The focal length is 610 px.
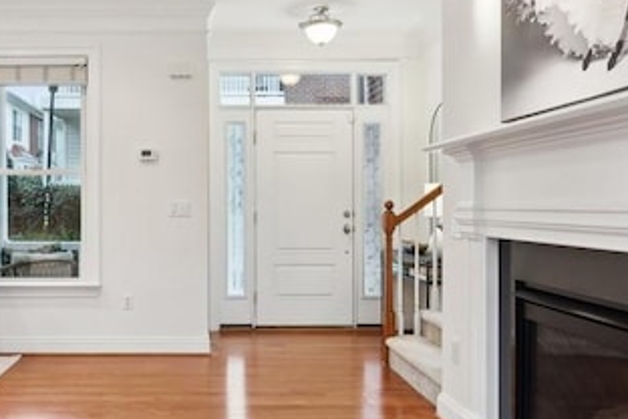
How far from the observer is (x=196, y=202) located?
4.63 m

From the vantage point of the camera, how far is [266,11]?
4849 millimetres

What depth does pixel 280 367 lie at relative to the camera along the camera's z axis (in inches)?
170

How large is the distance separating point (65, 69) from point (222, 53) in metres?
1.53

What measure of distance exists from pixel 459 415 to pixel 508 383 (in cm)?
37

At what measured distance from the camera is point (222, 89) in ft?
18.4

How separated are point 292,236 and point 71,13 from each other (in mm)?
2732

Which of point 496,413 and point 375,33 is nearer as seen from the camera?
point 496,413

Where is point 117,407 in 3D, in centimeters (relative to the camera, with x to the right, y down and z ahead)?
(-110, 112, 327)

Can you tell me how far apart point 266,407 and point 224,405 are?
239mm

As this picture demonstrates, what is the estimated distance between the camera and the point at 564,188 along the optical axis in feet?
7.20

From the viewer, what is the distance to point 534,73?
2399 millimetres

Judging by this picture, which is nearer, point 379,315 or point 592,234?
point 592,234

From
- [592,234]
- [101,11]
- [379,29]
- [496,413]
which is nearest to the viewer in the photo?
[592,234]

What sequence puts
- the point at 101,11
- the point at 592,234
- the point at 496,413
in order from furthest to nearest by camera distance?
the point at 101,11 → the point at 496,413 → the point at 592,234

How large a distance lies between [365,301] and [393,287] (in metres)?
0.92

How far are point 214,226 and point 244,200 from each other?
37cm

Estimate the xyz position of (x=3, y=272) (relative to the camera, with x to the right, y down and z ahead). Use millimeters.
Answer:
(-2462, 505, 4459)

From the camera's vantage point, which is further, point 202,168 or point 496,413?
point 202,168

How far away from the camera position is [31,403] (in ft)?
10.7

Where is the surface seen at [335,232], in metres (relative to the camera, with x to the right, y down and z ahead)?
(0.16, 0.21, 5.77)

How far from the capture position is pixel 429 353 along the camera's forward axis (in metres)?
3.90

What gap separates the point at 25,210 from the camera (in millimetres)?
4540
